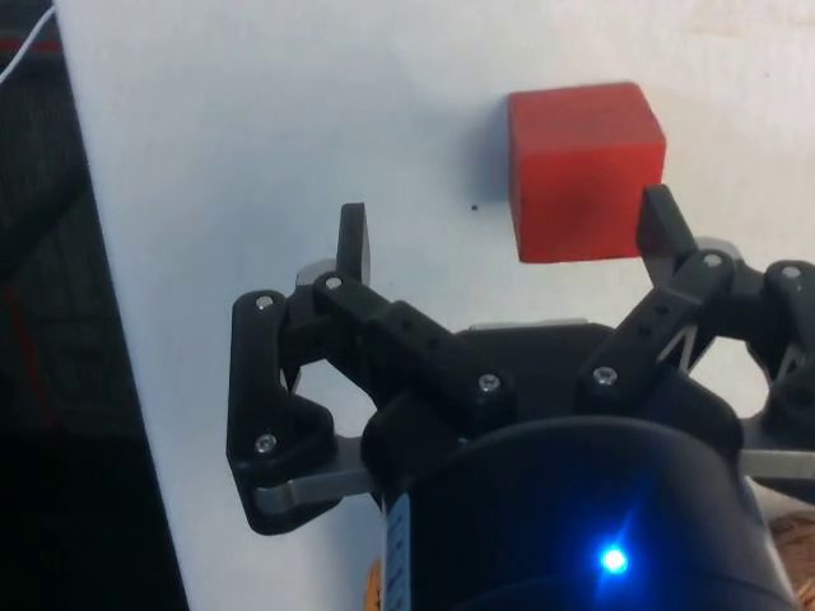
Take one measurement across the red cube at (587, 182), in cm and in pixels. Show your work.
Actual size: about 6.6 cm
Edges: (586, 87), (589, 259)
Apparent size = sqrt((589 - 586)^2 + (259 - 87)^2) = 172 px
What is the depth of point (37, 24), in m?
1.09
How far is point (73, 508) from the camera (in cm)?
148.2
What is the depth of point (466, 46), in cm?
29.4
